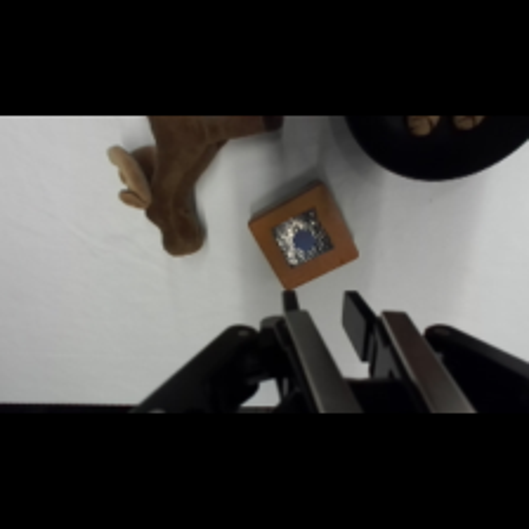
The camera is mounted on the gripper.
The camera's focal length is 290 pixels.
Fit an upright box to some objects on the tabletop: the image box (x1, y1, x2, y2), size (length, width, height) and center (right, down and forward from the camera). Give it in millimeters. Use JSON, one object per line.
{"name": "brown moose plush toy", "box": [109, 116, 283, 257], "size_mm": [164, 114, 57], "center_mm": [-76, -107, 294]}

